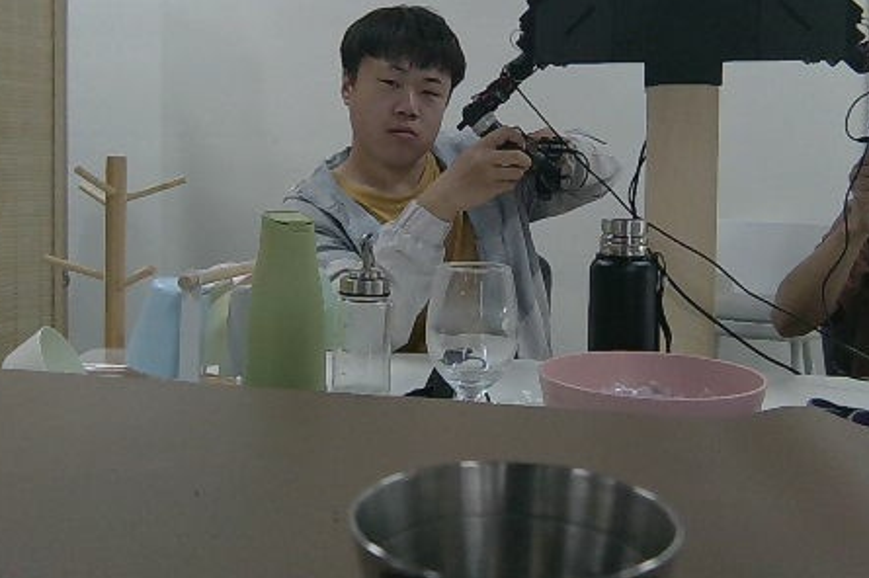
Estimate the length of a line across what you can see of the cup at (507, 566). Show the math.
Physical size ≈ 4.3 cm
Endpoints: (362, 566), (668, 566)
Size in pixels = 668 - 362 = 306 px
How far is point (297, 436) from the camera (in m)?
0.571
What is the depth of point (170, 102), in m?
2.732
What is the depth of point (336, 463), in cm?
51.4
